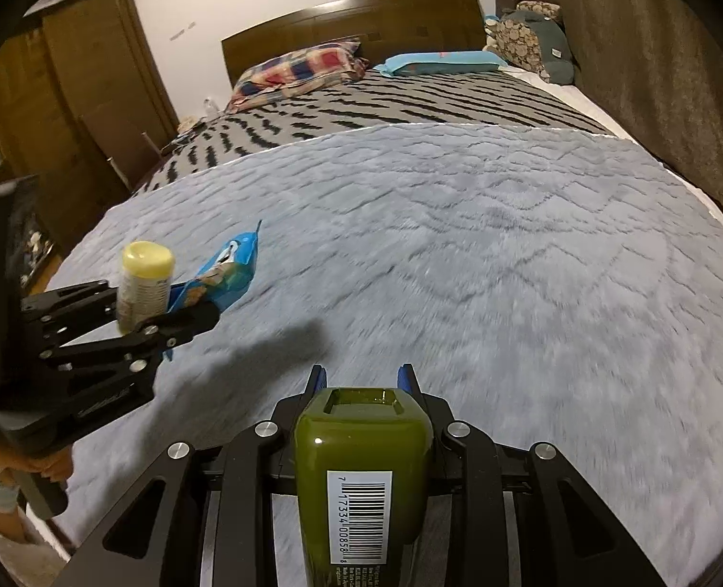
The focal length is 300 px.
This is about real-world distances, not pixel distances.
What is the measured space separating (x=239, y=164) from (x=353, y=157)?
26.6cm

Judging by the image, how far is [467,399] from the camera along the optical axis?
15.2cm

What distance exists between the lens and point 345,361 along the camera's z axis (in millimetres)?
186

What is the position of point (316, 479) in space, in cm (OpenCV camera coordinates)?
(-1.0, 4.2, 5.7)

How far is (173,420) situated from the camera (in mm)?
178

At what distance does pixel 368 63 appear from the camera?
121.7cm

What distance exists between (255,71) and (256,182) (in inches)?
45.67

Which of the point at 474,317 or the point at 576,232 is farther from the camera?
the point at 576,232

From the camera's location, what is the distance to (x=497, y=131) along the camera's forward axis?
16.45 inches

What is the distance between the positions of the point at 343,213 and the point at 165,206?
1.404 feet

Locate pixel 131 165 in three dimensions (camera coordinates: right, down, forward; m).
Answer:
(-1.233, -0.706, 1.120)

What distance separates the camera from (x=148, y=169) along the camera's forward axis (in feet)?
4.097

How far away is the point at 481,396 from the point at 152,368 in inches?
6.73

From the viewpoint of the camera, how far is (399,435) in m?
0.060

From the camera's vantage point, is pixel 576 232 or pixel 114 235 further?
pixel 114 235

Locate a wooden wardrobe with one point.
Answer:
(73,94)

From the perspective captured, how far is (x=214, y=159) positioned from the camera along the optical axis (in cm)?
71.0

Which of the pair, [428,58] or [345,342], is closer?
[345,342]

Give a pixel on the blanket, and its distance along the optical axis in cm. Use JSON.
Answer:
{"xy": [503, 252], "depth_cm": 22.8}

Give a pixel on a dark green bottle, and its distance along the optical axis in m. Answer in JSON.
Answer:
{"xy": [360, 467], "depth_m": 0.058}
